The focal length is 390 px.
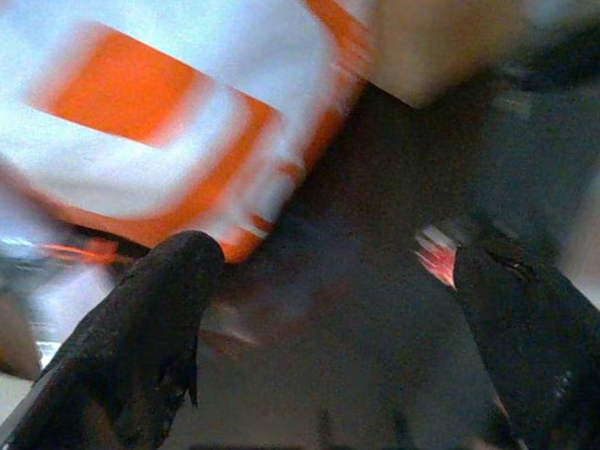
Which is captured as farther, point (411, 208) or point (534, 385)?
point (411, 208)

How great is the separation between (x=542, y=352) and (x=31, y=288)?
0.375m

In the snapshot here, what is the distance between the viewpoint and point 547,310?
0.068 metres

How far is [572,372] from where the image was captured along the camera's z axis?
0.203 ft

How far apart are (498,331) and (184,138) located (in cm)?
18.7

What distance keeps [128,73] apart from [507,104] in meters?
0.334

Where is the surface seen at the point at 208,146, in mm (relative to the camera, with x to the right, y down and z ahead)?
(-54, -47, 229)

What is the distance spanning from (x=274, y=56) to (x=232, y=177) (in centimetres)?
8.1

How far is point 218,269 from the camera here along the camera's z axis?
3.95 inches

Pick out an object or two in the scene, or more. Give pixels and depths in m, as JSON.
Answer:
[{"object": "red tag", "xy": [436, 258], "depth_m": 0.287}]

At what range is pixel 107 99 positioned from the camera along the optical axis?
7.22 inches

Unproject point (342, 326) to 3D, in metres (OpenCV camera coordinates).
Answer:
(0.031, 0.074, 0.279)

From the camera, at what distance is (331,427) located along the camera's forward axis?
0.816 feet

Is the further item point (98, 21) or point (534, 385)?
point (98, 21)

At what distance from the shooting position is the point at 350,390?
25.8 centimetres

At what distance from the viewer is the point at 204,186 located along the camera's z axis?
0.245 metres

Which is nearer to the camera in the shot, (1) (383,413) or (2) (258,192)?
(1) (383,413)

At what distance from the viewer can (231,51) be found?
0.686 feet
